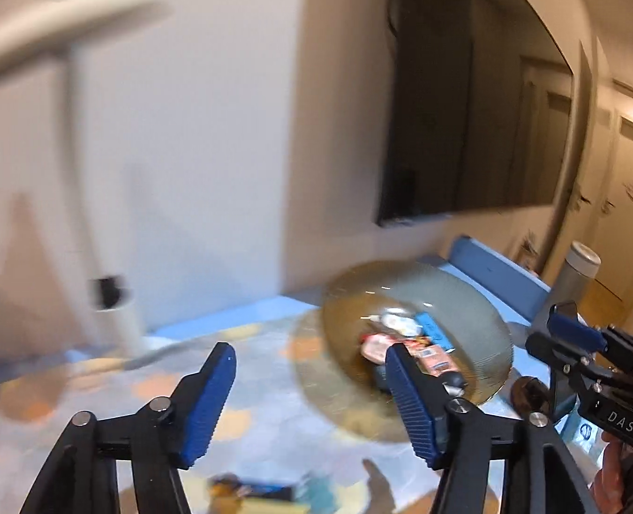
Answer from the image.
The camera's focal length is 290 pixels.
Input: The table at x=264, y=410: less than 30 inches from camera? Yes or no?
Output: Yes
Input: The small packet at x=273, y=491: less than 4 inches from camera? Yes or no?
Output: No
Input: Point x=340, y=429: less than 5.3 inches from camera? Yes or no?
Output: No
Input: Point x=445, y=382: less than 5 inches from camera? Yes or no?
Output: No
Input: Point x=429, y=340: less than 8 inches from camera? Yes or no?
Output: No
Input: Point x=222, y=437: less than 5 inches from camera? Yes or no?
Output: No
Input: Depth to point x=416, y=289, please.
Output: Roughly 17.7 inches
